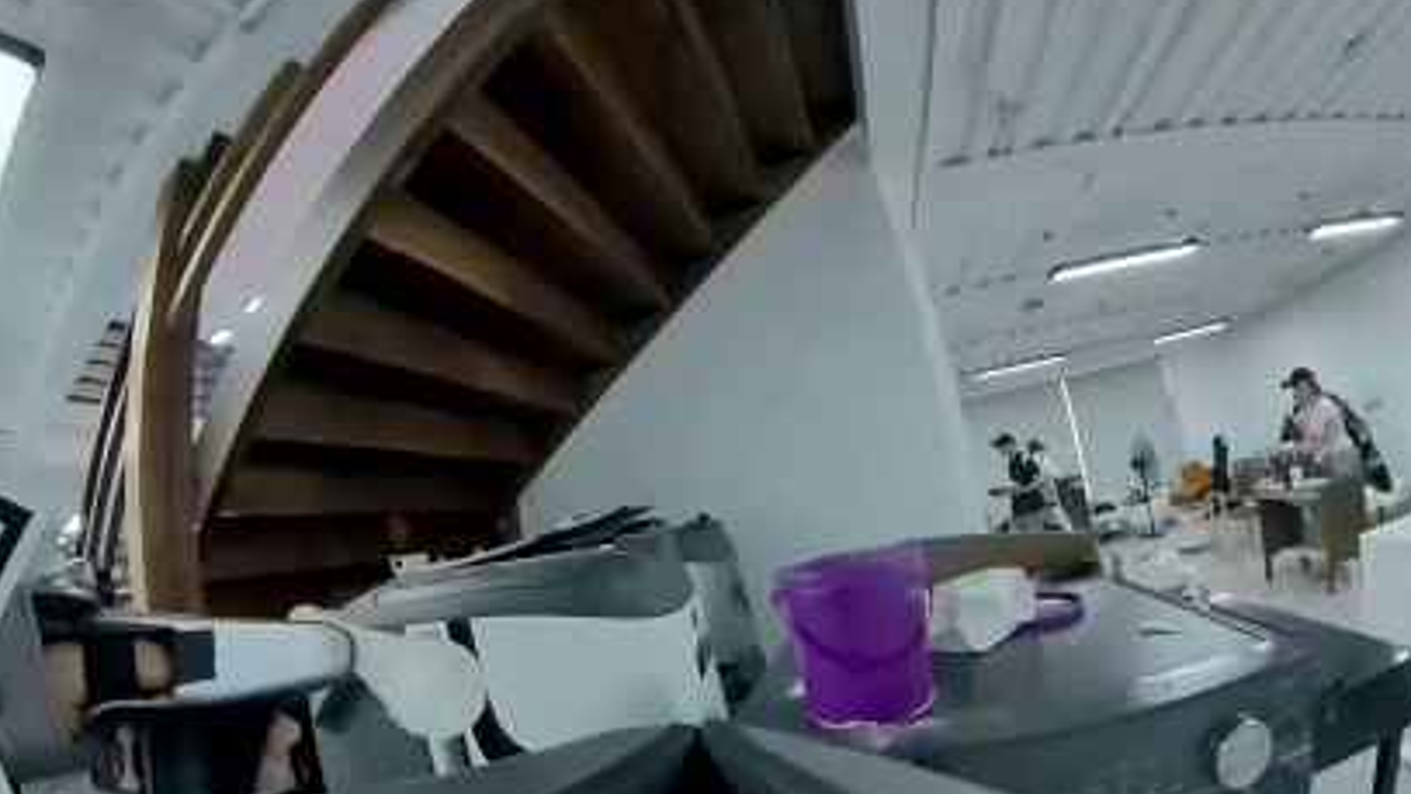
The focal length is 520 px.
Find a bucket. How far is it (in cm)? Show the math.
Position in the image: (854, 632)
Endpoints: (791, 650), (929, 630)
Size in pixels = √((929 − 791)² + (650 − 630)²) = 139 px
Physical size ≈ 14.3 cm
Distance = focal length × physical size / size in pixels = 520 × 14.3 / 139 = 53.5 cm
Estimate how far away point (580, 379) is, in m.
2.082
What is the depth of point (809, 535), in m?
1.892
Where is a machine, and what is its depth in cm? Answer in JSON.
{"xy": [1176, 709], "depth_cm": 34.2}
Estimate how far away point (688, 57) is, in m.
1.143
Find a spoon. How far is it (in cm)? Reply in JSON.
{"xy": [417, 674], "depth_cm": 21.4}
